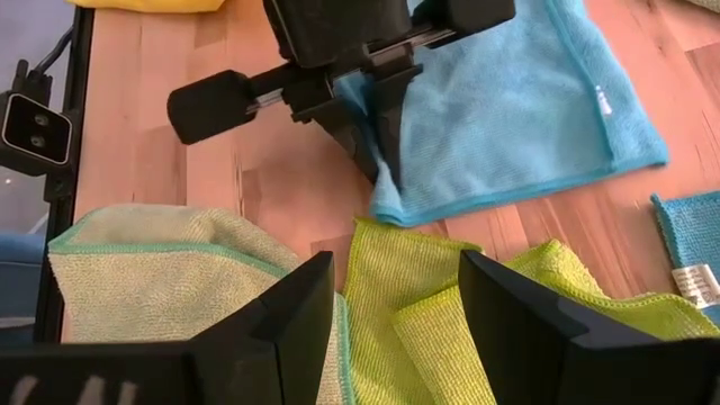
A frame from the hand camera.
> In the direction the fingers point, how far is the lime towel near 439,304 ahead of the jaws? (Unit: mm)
66
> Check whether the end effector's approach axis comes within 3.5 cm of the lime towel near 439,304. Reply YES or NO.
NO
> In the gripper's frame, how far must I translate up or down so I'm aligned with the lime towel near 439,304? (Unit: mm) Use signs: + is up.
-62
